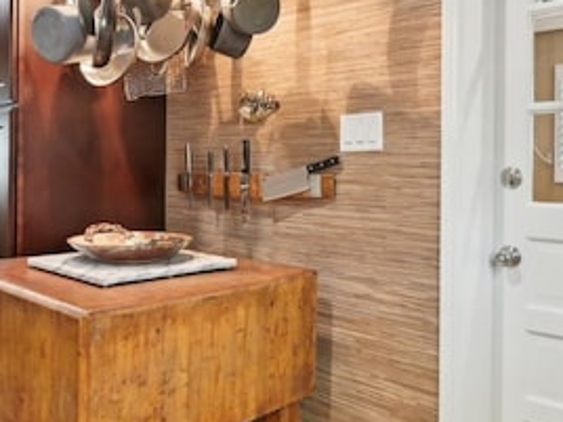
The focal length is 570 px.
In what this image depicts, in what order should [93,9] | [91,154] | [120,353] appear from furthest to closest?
[91,154], [93,9], [120,353]

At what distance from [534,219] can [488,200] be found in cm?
14

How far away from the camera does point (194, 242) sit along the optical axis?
2.34 meters

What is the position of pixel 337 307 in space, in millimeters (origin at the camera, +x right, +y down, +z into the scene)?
(187, 303, 1859)

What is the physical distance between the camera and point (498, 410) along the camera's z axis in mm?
1691

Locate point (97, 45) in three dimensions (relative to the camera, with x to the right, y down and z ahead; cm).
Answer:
(-49, -45, 158)

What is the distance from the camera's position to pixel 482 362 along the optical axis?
1635mm

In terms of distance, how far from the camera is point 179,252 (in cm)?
186

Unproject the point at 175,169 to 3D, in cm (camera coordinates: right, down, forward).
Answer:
(-43, -18, 244)

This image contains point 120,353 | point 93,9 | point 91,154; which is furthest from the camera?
point 91,154

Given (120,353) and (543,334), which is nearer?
(120,353)

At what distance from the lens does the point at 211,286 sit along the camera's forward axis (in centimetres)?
153

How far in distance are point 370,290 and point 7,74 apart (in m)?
1.52

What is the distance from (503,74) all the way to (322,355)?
3.46ft

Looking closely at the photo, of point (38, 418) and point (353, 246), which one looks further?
point (353, 246)

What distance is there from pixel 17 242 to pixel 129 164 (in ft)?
1.60

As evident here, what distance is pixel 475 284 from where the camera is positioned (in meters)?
1.59

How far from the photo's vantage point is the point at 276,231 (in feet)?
6.68

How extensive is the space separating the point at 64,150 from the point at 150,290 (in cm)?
97

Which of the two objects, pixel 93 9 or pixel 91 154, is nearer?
pixel 93 9

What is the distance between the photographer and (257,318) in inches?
62.1

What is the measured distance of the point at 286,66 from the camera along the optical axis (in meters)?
1.98

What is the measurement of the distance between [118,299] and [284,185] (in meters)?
0.70
